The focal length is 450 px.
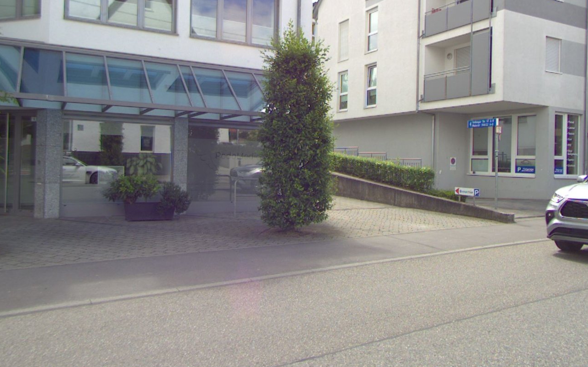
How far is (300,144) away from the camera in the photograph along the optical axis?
29.1ft

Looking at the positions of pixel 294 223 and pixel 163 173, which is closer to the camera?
pixel 294 223

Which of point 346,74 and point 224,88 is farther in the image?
point 346,74

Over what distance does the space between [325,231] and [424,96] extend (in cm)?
1331

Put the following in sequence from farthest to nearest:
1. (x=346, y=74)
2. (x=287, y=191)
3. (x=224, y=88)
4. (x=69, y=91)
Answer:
(x=346, y=74)
(x=224, y=88)
(x=69, y=91)
(x=287, y=191)

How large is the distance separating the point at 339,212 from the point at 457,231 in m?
3.40

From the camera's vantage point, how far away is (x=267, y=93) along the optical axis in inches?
350

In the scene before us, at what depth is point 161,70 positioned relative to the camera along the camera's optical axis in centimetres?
1093

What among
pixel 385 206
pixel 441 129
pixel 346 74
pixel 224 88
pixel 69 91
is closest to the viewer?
pixel 69 91

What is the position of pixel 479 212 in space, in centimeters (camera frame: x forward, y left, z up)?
(1294, -508, -74)

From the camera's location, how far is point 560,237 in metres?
8.75

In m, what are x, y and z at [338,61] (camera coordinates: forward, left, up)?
(26.41, -2.58, 6.93)

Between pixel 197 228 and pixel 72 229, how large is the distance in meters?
2.35

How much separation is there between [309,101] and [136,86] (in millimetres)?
6329

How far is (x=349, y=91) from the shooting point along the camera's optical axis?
25595 millimetres

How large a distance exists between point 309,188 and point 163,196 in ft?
11.0

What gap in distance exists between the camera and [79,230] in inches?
319

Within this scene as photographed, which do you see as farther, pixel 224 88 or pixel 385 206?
pixel 385 206

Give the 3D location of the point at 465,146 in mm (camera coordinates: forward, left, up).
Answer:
(22387, -8207, 1725)

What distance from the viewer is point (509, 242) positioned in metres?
9.15

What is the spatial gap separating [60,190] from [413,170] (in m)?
12.3

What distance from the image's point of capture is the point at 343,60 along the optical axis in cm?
2593

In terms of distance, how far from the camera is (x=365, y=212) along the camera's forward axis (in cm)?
1282
